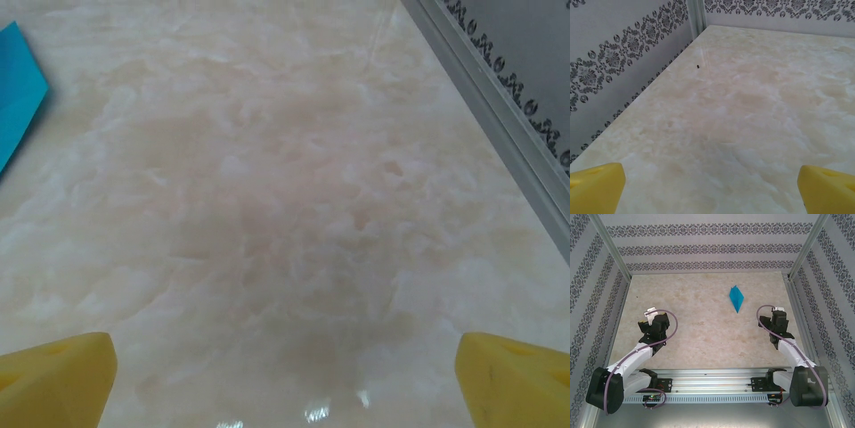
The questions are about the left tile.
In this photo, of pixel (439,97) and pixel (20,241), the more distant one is pixel (439,97).
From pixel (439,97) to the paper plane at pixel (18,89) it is 31.0 centimeters.
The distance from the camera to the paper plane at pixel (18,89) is 24.4 centimeters.
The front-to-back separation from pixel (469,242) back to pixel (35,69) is 3.4 centimeters.
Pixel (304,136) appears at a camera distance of 24.7 centimeters.
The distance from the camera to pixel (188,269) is 19.6 centimeters.
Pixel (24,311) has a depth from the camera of 18.0 centimeters.
